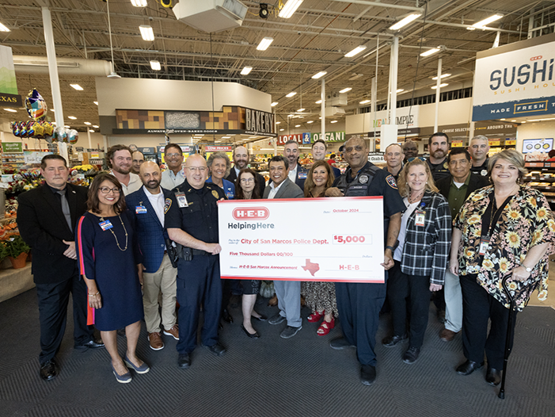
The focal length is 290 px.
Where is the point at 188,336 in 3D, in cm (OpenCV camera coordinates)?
(-76, 110, 252)

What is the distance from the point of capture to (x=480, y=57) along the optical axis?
763cm

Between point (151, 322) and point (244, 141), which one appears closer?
point (151, 322)

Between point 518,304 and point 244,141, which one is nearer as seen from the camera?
point 518,304

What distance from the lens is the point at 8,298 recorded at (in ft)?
12.7

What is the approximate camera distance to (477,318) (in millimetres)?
2193

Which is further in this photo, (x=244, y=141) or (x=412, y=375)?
(x=244, y=141)

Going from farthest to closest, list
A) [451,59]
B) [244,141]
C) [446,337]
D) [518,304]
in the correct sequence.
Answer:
[244,141]
[451,59]
[446,337]
[518,304]

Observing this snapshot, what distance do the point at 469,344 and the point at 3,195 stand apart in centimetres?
635

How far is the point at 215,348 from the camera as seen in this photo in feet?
8.78

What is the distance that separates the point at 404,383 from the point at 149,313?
2.30 metres

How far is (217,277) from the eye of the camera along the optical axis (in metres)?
2.56

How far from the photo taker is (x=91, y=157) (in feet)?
46.9

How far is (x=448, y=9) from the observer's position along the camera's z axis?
7.80 meters

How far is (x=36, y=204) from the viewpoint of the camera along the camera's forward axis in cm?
234

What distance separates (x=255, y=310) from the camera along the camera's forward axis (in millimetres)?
3458

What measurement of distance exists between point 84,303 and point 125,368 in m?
0.76

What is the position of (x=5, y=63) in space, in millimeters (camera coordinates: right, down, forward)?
(-5358, -2844, 5816)

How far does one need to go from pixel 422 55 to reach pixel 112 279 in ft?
44.8

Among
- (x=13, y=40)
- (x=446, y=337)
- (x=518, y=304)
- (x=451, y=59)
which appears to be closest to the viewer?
(x=518, y=304)

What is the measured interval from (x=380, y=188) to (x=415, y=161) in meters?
0.35

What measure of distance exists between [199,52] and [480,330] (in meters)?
12.7

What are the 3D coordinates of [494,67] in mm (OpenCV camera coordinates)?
(5524, -3581, 7413)
